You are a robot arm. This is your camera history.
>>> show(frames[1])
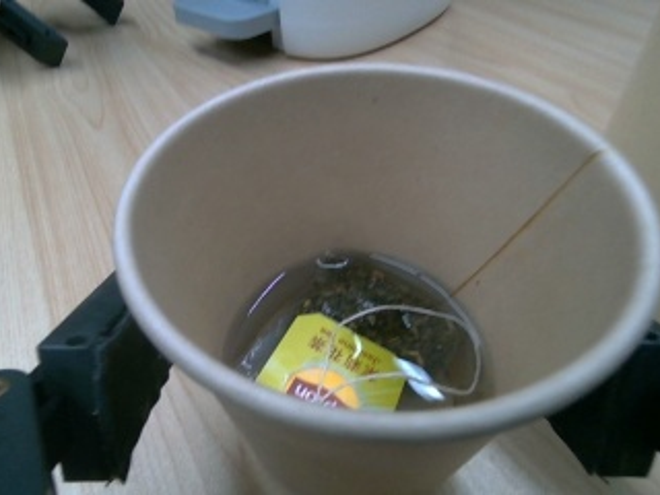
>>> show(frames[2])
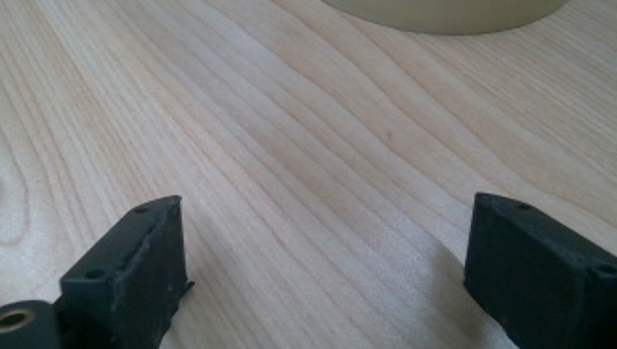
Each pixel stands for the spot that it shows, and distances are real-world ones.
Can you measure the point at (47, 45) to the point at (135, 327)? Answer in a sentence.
The direct distance between the point at (47, 45) and the point at (135, 327) works out to 12.8cm.
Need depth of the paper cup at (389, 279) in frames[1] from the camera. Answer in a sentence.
The distance between the lens and the paper cup at (389, 279) in frames[1] is 10.9cm.
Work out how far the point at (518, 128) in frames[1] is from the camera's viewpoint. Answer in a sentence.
The point at (518, 128) in frames[1] lies at roughly 8.2cm from the camera.
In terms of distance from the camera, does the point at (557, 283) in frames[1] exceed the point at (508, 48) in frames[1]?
no
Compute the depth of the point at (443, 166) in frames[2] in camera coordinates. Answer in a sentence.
Relative to the camera, the point at (443, 166) in frames[2] sits at a depth of 12.3cm.
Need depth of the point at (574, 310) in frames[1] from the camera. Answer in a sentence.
Looking through the camera, the point at (574, 310) in frames[1] is about 7.1cm away.
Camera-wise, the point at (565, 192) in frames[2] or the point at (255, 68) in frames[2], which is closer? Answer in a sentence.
Between the point at (565, 192) in frames[2] and the point at (255, 68) in frames[2], the one that comes first in depth is the point at (565, 192) in frames[2].
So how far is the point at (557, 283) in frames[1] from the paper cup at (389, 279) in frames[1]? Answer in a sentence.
Going straight from the point at (557, 283) in frames[1] to the paper cup at (389, 279) in frames[1] covers 4.0cm.
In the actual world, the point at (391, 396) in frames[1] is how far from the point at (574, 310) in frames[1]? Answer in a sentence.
Going straight from the point at (391, 396) in frames[1] to the point at (574, 310) in frames[1] covers 3.8cm.
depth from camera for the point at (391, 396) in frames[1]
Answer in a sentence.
The distance from the camera to the point at (391, 396) in frames[1] is 9.2cm.
